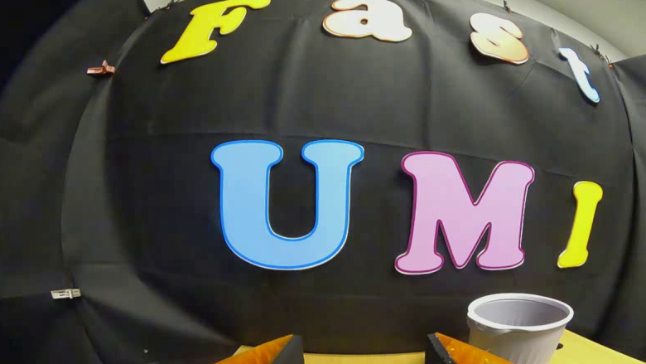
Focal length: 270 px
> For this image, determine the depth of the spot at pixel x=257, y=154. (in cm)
The depth is 50.8 cm.
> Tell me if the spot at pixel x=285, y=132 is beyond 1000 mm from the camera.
nope
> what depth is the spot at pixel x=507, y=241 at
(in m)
0.480 m, roughly.
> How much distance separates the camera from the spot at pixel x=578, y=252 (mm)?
Approximately 458 mm.
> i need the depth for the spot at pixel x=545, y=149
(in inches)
Roughly 19.2 in.
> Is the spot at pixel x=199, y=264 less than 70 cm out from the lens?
yep
